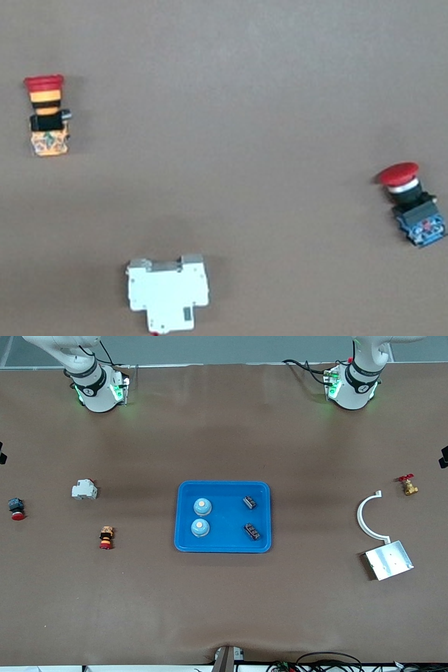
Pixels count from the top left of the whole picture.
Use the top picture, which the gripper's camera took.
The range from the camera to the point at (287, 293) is 63 cm.
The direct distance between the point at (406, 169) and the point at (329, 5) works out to 18 cm.
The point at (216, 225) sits 62 cm from the camera.
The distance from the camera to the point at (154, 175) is 60 cm.
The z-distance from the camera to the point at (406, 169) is 60 cm.
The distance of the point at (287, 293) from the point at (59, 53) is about 34 cm.
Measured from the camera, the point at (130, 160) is 60 cm away.
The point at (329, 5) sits 60 cm from the camera.
